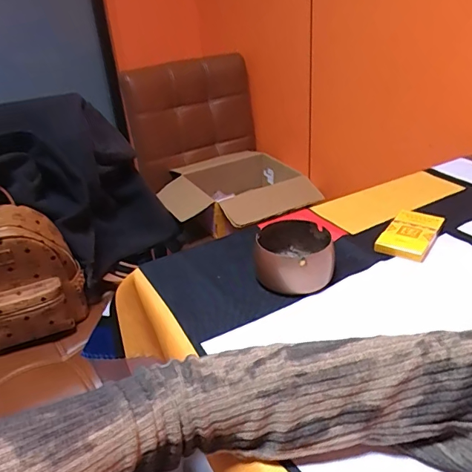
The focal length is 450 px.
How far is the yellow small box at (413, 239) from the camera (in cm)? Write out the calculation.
Endpoints: (374, 250), (444, 219)
True size ≈ 9.4 cm
Size in the image = √((444 − 374)² + (250 − 219)²) = 77 px
Depth = focal length × true size / size in the image = 450 × 9.4 / 77 = 54.9 cm
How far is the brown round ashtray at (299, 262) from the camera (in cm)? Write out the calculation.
Endpoints: (254, 257), (335, 257)
True size ≈ 9.0 cm
Size in the image = 335 − 254 = 81 px
Depth = focal length × true size / size in the image = 450 × 9.0 / 81 = 50.0 cm
